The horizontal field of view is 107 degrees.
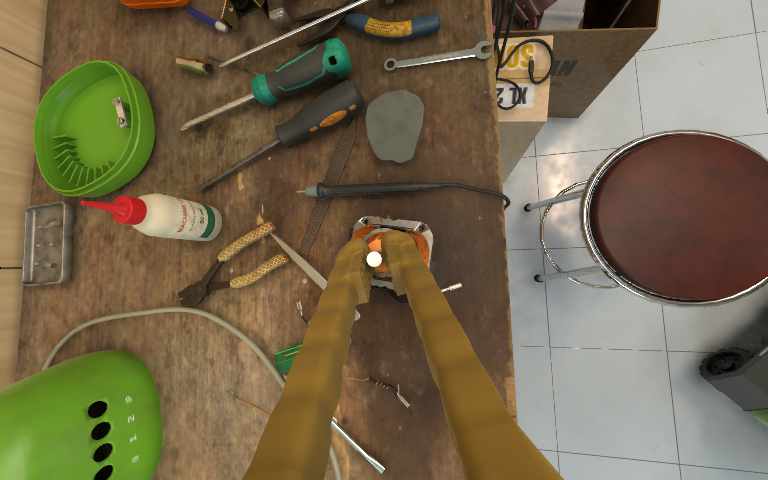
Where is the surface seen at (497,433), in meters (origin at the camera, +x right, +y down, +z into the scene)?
(0.022, 0.037, 0.055)

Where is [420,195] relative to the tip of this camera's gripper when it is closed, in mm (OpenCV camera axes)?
(41, -54, 117)

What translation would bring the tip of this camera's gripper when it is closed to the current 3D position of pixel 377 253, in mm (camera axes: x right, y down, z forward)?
(0, -2, -23)

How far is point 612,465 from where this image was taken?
2.673 feet

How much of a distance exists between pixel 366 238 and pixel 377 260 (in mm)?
74

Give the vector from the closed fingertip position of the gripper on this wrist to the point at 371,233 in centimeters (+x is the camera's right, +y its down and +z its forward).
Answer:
(-0.6, -1.4, 4.9)

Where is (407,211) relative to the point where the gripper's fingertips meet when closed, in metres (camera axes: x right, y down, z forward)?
(0.028, -0.038, 0.119)

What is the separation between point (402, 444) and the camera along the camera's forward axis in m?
0.274

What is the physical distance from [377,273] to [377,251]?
0.067m

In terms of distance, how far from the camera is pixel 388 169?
11.80 inches

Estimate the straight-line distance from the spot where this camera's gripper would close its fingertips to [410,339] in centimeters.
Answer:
14.2

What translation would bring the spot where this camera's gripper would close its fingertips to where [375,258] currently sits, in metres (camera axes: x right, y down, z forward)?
(-0.001, 0.000, -0.023)

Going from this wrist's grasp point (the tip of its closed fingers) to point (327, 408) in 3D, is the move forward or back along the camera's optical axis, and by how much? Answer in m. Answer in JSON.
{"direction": "back", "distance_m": 0.093}

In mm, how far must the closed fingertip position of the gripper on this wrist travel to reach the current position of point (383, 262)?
18

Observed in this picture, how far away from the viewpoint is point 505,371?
0.260 m

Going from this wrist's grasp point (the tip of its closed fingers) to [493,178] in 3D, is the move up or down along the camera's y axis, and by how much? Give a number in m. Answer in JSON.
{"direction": "up", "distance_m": 0.068}

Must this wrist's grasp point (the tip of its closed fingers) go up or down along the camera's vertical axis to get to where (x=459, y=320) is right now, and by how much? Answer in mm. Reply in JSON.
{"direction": "down", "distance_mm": 67}

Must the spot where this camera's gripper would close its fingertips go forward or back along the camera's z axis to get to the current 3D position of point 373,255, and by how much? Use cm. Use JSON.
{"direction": "back", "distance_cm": 2.3}

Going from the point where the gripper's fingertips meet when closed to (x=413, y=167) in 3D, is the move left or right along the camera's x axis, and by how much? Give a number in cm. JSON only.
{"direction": "right", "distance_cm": 3.4}

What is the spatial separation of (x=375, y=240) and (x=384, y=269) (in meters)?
0.020
